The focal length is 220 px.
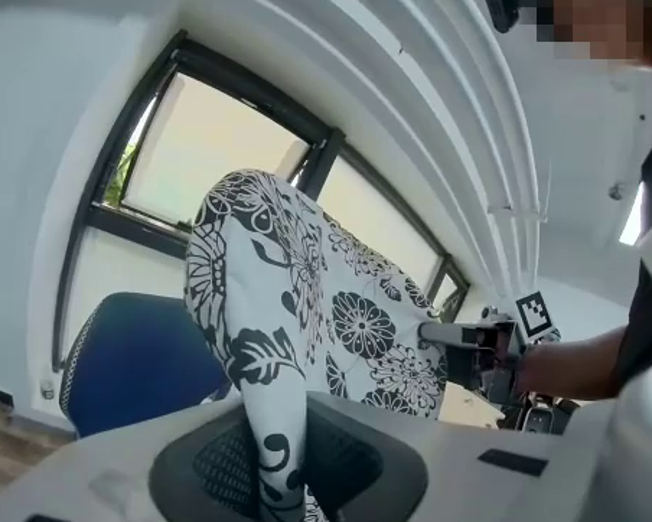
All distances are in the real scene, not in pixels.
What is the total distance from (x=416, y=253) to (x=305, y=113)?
1.30m

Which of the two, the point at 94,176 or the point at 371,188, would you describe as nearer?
the point at 94,176

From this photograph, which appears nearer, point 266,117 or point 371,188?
point 266,117

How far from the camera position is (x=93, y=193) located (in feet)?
1.70

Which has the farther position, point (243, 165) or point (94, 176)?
point (243, 165)

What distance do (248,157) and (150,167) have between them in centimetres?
49.2

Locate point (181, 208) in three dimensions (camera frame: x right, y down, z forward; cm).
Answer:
(-71.5, -28.9, 93.7)

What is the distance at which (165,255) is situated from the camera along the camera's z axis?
0.78m

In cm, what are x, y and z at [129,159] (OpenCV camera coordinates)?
(-87.3, -51.6, 71.7)

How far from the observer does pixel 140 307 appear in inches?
13.51

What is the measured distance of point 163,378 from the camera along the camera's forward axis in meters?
0.36

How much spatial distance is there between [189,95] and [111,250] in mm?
797

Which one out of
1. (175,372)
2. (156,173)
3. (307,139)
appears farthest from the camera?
(307,139)

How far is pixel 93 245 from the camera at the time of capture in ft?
1.90

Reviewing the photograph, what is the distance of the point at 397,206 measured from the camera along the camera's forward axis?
1.47 metres

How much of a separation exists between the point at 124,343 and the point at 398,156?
130.0 cm

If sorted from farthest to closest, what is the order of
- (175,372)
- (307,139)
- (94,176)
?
(307,139) > (94,176) > (175,372)

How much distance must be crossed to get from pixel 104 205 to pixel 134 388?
0.73m

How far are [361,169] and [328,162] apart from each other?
9.58 inches

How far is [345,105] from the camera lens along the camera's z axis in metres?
0.89

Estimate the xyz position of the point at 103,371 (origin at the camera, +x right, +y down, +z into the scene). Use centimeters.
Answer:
(-41.4, 20.5, 24.2)

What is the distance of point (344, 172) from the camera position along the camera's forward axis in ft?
3.95

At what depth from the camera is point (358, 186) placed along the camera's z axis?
128.5 centimetres
